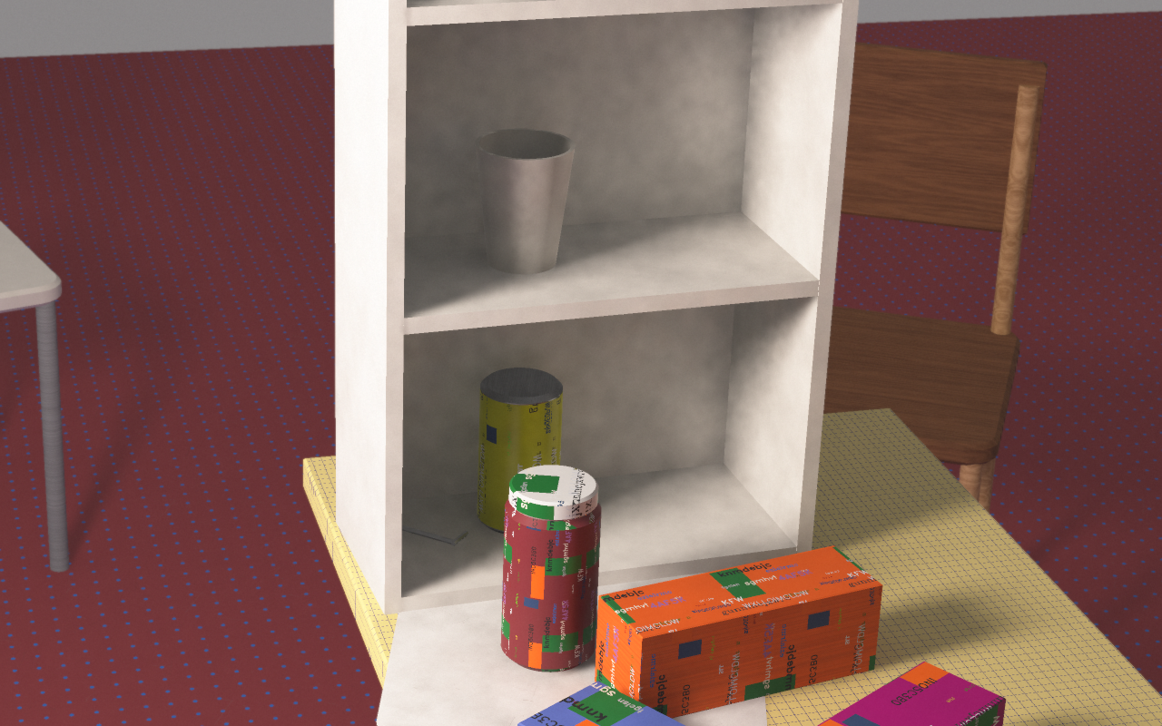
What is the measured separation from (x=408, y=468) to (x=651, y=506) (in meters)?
0.20

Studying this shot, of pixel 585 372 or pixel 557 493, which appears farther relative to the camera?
pixel 585 372

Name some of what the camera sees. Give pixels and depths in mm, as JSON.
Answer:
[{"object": "jar", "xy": [550, 568], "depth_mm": 1720}, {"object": "box", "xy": [739, 632], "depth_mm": 1707}]

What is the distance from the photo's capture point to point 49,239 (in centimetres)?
485.5

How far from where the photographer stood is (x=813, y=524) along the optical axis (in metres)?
2.00

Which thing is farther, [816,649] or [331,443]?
[331,443]

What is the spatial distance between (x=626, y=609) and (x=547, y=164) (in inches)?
13.28

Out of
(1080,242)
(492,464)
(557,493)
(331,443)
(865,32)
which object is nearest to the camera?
(557,493)

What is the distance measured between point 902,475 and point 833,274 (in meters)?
0.31

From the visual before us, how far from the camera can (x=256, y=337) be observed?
4.43m

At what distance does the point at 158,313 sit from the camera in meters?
4.52

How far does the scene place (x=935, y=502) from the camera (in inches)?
80.46

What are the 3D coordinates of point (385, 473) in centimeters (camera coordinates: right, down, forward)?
(-14.5, 8.2, 178.3)

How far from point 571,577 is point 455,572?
0.558 feet

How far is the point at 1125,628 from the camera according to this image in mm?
3553

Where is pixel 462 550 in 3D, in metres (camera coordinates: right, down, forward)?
(-0.094, 0.149, 1.904)

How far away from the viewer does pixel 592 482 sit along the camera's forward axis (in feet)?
5.70

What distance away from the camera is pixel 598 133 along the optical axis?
1907 millimetres
